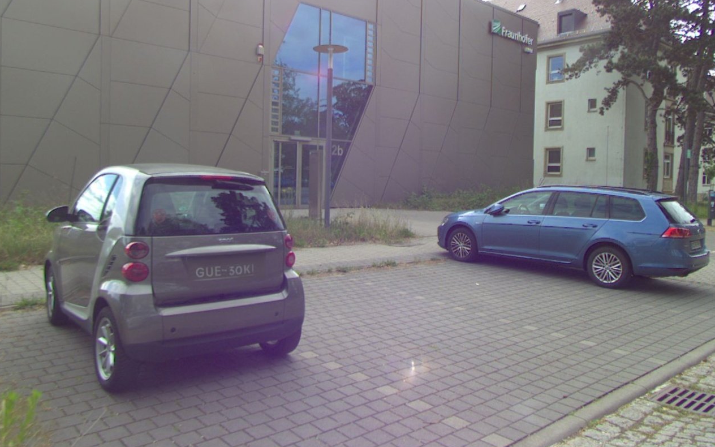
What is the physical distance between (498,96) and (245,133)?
50.1 ft

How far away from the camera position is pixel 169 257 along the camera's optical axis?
12.8ft

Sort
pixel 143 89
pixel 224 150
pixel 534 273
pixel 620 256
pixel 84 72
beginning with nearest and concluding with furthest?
pixel 620 256 < pixel 534 273 < pixel 84 72 < pixel 143 89 < pixel 224 150

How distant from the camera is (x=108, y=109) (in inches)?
622

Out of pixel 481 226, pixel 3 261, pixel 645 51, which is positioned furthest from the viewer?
pixel 645 51

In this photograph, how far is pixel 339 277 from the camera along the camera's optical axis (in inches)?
325

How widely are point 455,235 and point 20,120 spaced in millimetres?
11664

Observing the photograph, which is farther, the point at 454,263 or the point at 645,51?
the point at 645,51

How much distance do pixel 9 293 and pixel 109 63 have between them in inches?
439

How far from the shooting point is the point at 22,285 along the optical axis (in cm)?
677

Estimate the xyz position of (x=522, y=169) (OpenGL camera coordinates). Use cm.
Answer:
(895, 285, -3063)

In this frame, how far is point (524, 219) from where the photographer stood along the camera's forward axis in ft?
31.6

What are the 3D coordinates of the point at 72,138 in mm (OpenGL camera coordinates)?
(-7906, 2272, -15186)

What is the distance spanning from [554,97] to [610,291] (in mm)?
37903

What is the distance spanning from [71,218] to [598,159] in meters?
41.2

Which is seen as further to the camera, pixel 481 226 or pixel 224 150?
pixel 224 150

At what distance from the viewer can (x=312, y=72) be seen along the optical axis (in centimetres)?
2062

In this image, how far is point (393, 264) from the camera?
9630 mm

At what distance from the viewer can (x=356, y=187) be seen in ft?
73.9

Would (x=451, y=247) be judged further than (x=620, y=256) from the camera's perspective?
Yes

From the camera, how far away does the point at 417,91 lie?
24.6 m

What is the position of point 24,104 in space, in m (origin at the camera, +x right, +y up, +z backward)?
(-8.77, 3.00, -14.36)

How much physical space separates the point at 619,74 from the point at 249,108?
101ft
